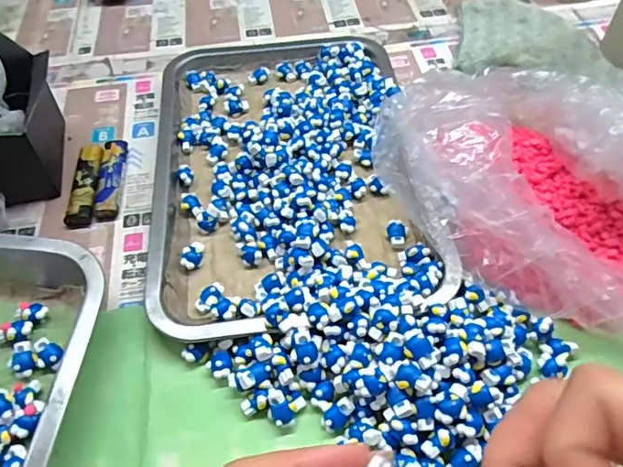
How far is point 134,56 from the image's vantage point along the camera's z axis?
0.54 metres

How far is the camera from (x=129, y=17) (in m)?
0.58

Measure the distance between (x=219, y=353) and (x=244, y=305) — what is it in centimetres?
3.4

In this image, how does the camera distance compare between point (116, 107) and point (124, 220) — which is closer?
point (124, 220)

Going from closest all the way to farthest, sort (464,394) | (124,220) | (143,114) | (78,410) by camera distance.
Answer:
(464,394)
(78,410)
(124,220)
(143,114)

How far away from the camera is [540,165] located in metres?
0.39

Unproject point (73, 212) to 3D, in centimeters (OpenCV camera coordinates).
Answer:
(-18.5, -1.6, 40.2)

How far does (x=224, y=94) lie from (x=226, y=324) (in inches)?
9.64

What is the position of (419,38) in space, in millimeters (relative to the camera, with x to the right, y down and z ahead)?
(113, -205, 549)

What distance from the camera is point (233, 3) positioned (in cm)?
60.3

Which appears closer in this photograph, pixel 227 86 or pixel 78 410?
pixel 78 410

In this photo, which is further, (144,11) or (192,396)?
(144,11)

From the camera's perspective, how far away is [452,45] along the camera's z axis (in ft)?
1.76

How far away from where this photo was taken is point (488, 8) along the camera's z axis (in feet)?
1.81

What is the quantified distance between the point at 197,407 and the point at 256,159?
0.20 metres

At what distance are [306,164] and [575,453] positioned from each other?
296 mm

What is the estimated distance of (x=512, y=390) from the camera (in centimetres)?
30.9

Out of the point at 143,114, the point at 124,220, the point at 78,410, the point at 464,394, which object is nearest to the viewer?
the point at 464,394

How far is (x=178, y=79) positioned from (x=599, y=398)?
447 mm

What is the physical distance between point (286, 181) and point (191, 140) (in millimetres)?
108

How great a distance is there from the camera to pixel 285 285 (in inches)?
14.06

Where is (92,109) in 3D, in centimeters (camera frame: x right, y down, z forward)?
(-20.7, -11.7, 48.9)

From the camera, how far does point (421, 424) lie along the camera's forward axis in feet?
0.94
